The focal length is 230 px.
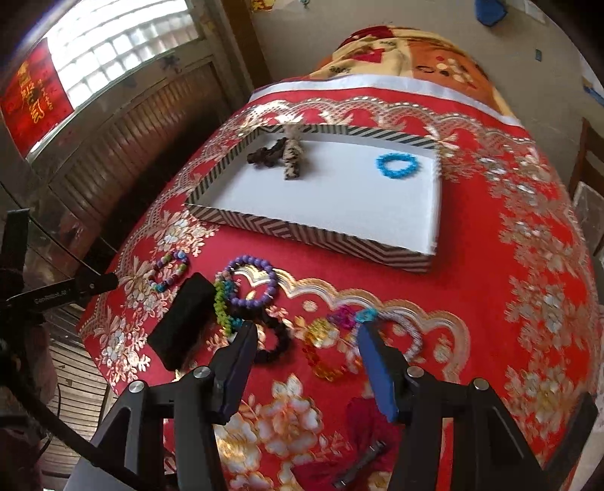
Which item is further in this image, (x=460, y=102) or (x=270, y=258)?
(x=460, y=102)

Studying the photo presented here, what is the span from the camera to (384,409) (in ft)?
0.220

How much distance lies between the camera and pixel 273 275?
24.7cm

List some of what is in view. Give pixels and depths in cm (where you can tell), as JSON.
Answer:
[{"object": "black bracelet", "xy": [280, 348]}, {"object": "clip", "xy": [362, 446], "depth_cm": 14.0}, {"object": "orange-yellow bracelet", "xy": [321, 355]}, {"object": "striped tray", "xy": [310, 234], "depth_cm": 23.9}, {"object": "brown hair tie", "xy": [264, 155]}, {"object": "blue bracelet", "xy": [396, 166]}]

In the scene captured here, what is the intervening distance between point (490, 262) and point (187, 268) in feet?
1.257

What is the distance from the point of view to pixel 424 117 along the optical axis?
13.66 inches

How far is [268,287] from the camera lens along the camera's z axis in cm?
23.9

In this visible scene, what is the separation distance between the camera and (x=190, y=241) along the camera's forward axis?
314 millimetres

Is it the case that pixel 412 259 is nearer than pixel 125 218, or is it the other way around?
pixel 412 259

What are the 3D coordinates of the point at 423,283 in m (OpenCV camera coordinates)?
(0.121, 0.016, 0.213)

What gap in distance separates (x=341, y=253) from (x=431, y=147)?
238 millimetres

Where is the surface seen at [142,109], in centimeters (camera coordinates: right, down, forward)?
(-41.6, -40.9, 38.5)

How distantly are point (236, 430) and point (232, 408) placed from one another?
156mm

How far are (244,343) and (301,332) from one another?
126mm

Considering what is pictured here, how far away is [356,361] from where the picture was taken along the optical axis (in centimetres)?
19.1

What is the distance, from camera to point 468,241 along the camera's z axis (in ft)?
0.734

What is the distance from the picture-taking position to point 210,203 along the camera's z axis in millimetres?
339

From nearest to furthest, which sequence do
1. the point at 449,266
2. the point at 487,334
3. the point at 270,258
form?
the point at 487,334 < the point at 449,266 < the point at 270,258
